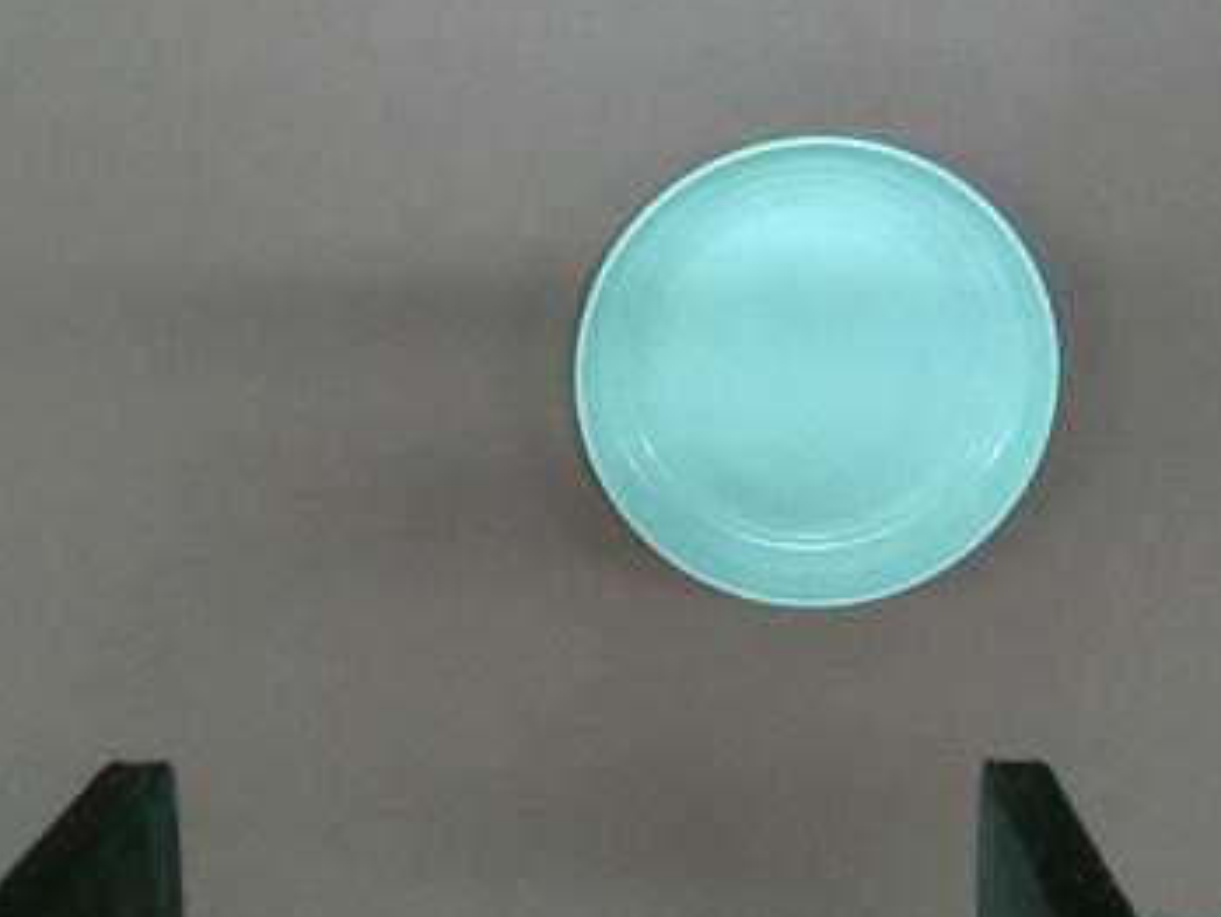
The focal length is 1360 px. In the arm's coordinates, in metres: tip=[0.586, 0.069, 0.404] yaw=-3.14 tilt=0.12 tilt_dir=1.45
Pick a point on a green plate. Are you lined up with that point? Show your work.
Green plate: at (820, 369)
Spot straight below the gripper: (657, 230)
Error right in the image ≈ 0.067 m
Error up in the image ≈ -0.062 m
Image right, in the arm's axes = (cos(yaw), sin(yaw)) = (cos(-3.14), sin(-3.14)) = (-1.000, -0.002)
Image up, in the arm's axes = (-sin(yaw), cos(yaw)) = (0.002, -1.000)
Move = error right × image right + error up × image up = 0.067 × (-1.000, -0.002) + (-0.062) × (0.002, -1.000) = (-0.067, 0.062) m
Goal = tip + move = (0.586, 0.069) + (-0.067, 0.062) = (0.519, 0.131) m
Distance to move = √((-0.067)² + 0.062²) = 0.091 m
Lined up (within 0.02 m)? 0.091 ≥ 0.02, so no
